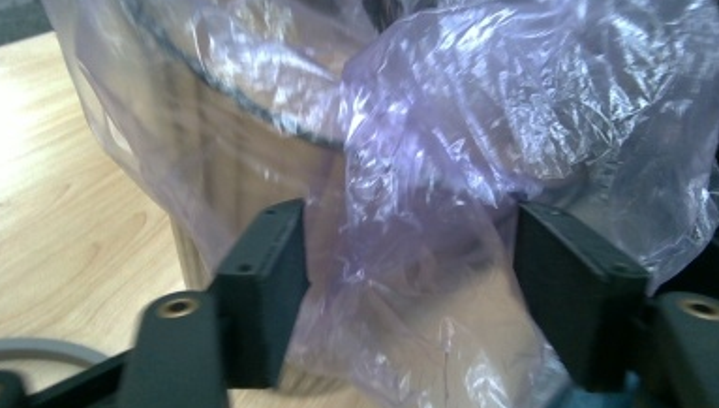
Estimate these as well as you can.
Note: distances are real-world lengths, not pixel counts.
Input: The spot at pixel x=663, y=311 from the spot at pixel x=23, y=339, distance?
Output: 32.8 centimetres
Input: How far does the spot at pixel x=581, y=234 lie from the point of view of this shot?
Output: 7.8 centimetres
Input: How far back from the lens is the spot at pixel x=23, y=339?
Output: 25.7 centimetres
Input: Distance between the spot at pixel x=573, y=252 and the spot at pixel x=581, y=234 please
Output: 0.8 centimetres
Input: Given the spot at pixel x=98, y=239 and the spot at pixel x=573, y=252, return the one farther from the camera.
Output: The spot at pixel x=98, y=239
